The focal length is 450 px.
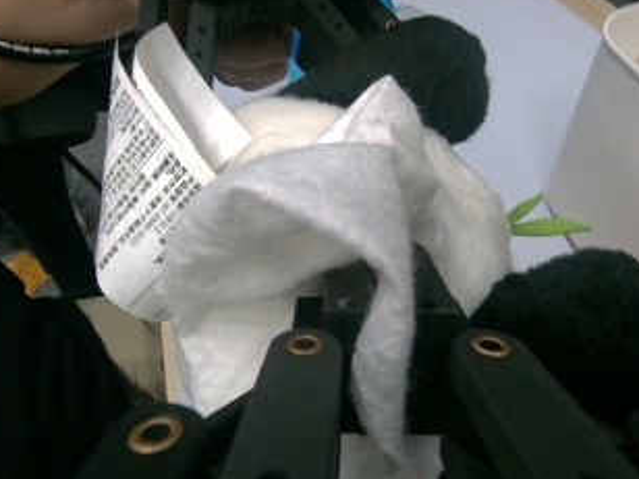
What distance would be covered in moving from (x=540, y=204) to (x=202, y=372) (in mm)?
337

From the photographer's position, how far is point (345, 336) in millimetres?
80

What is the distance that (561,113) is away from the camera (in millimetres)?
426

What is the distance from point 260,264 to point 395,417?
39 mm

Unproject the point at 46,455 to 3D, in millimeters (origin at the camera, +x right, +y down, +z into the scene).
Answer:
(-201, 159, 334)

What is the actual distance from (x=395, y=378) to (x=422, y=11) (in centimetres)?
59.1

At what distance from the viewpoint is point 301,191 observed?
0.077m

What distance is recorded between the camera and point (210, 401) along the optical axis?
10.7 cm

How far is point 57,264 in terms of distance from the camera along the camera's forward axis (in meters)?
0.600

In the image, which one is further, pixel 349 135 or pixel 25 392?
pixel 25 392

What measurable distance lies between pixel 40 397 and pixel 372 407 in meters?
0.365

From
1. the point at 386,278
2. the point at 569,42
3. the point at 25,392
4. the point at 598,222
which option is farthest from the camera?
the point at 569,42

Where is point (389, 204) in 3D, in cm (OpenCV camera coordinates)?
(1.2, -0.6, 8.1)

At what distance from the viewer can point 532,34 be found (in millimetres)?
510

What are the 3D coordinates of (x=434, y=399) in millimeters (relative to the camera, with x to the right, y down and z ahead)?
(20, 28, 79)

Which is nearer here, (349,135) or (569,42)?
(349,135)

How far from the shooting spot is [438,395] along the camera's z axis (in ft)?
0.257

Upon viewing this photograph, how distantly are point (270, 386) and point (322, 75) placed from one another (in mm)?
112

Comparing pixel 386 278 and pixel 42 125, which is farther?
pixel 42 125

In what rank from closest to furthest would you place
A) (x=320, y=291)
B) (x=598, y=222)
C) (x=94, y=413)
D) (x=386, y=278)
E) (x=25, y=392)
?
(x=386, y=278)
(x=320, y=291)
(x=598, y=222)
(x=25, y=392)
(x=94, y=413)

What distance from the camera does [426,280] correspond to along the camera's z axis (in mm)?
87

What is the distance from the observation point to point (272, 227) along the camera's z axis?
3.29 inches

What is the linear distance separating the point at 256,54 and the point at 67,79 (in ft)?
1.227
